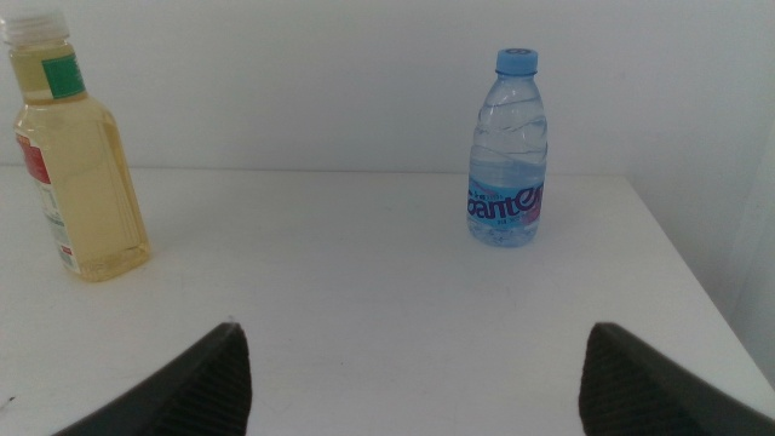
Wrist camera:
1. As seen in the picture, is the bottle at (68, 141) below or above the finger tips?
above
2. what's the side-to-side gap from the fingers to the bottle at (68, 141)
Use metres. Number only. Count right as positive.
-0.236
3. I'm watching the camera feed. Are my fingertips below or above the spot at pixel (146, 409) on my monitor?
above
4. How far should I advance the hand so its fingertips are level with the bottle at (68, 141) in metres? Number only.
0.287
